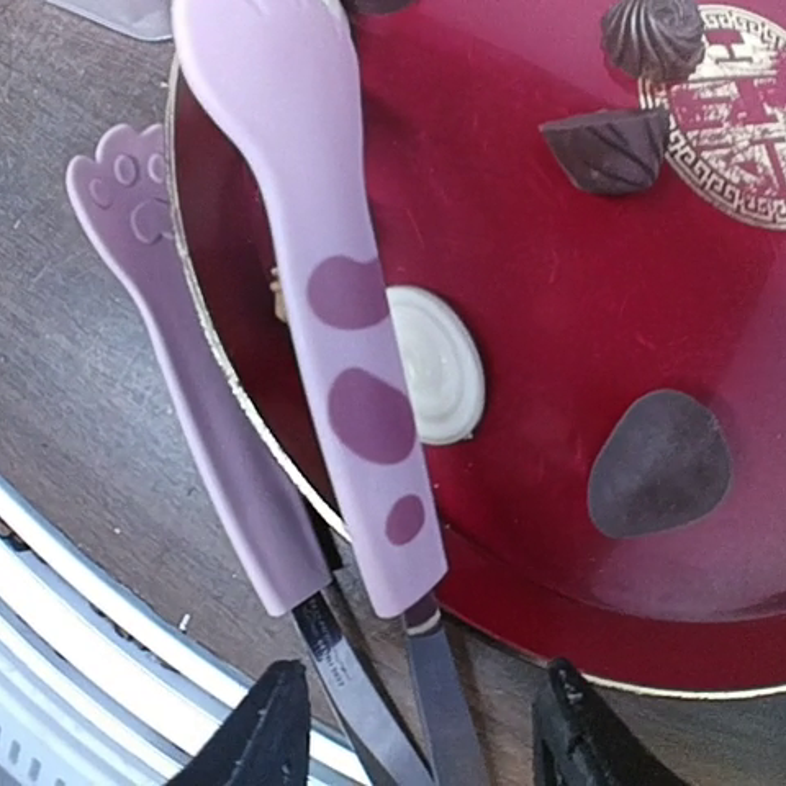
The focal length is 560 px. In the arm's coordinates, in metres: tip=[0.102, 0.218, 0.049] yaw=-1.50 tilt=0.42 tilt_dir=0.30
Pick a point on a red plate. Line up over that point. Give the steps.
Red plate: at (757, 285)
Spot straight below the gripper: (428, 641)
Error right in the picture ≈ 0.085 m
Error up in the picture ≈ 0.078 m
Picture right, in the arm's axes = (cos(yaw), sin(yaw)) = (cos(-1.50), sin(-1.50)) = (0.071, -0.997)
Picture up, in the arm's axes = (-sin(yaw), cos(yaw)) = (0.997, 0.071)
Move = error right × picture right + error up × picture up = 0.085 × (0.071, -0.997) + 0.078 × (0.997, 0.071) = (0.084, -0.079) m
Target = tip + move = (0.102, 0.218) + (0.084, -0.079) = (0.186, 0.139) m
Length of the move = √(0.084² + (-0.079)²) = 0.115 m
Lined up before the move (within 0.02 m)? 0.115 ≥ 0.02, so no
